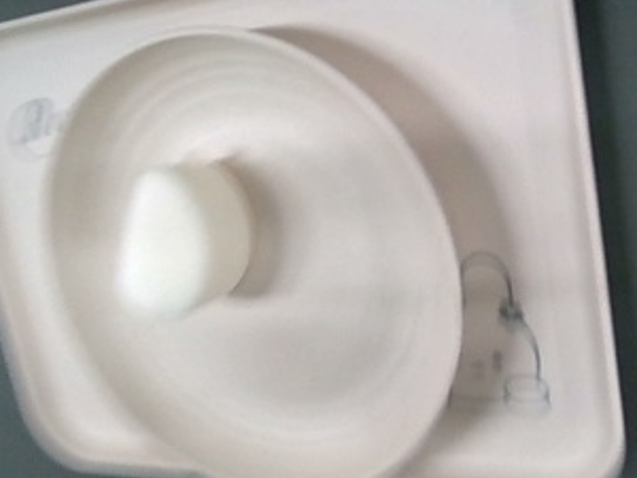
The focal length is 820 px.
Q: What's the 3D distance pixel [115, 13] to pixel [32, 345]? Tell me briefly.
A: About 181 mm apart.
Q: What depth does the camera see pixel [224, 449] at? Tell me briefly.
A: 397 mm.
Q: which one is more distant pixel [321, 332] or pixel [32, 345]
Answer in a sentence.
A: Pixel [32, 345] sits farther back.
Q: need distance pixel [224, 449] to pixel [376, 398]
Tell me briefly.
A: Roughly 88 mm.
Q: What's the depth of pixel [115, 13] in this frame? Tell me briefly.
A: About 363 mm from the camera.
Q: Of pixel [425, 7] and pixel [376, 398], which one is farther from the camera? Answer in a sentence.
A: Pixel [376, 398] sits farther back.
